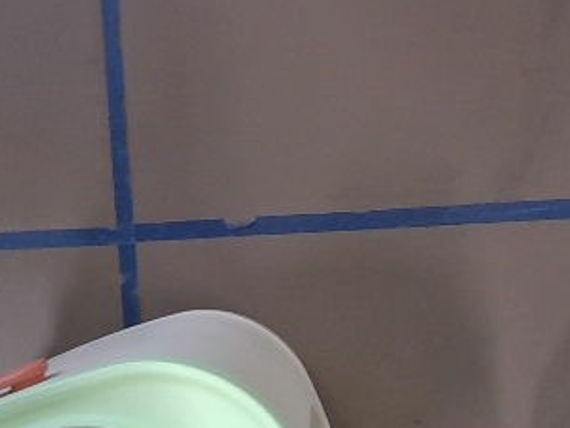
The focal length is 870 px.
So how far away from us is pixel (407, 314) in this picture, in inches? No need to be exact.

18 in

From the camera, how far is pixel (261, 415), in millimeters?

303 mm

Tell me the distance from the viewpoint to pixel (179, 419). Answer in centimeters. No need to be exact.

29 cm

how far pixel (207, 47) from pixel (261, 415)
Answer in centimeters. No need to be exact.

22 cm

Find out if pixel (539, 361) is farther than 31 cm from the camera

yes

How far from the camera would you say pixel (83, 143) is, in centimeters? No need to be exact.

46 cm

